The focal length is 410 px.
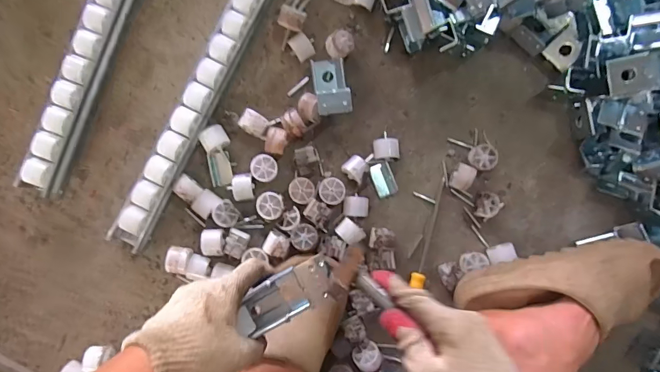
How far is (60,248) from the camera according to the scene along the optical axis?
565mm

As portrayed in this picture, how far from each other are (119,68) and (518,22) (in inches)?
21.56

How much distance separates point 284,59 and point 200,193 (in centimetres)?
22.0

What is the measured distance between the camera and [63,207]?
0.567 meters

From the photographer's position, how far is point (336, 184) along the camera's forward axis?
54.9 centimetres

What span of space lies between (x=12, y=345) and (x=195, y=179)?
1.093 ft

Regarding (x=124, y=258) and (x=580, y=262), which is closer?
(x=580, y=262)

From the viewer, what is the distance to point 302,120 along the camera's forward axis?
555mm

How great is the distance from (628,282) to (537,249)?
4.61 inches

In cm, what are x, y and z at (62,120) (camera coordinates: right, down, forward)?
(-34.3, -8.4, 53.0)

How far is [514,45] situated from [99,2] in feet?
1.847

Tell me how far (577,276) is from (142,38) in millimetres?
636

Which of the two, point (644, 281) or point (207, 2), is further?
point (207, 2)

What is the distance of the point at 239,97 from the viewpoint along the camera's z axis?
1.906ft

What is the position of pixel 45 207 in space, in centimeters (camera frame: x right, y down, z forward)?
(-39.1, 3.0, 56.6)

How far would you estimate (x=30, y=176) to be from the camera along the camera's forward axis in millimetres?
528

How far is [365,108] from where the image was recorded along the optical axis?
58.4 centimetres

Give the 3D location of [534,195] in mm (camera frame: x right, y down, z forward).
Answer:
(284, 14, 569)

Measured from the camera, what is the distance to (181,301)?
1.221 feet

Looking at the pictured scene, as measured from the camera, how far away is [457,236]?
1.867 ft
